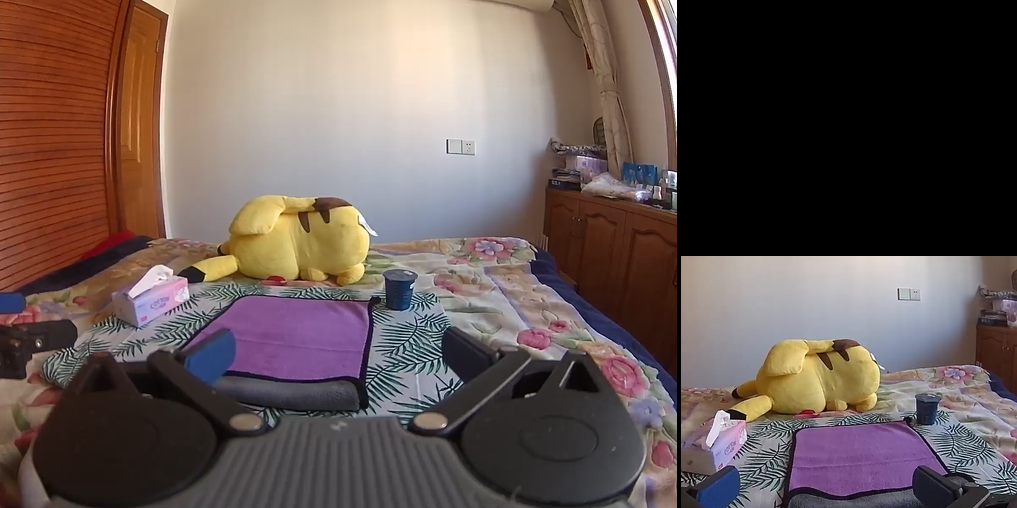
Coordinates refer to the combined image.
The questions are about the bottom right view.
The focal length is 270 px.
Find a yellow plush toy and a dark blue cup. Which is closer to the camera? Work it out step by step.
Yellow plush toy: at (818, 382), depth ≈ 78.5 cm
Dark blue cup: at (926, 409), depth ≈ 62.4 cm
Comparison: 62.4 < 78.5
Closer to the camera: dark blue cup
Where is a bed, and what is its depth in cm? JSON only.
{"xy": [988, 405], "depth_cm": 78.9}
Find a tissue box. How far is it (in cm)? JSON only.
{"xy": [714, 448], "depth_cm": 43.9}
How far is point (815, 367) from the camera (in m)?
0.791
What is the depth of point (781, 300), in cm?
163.8
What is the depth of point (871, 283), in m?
1.647
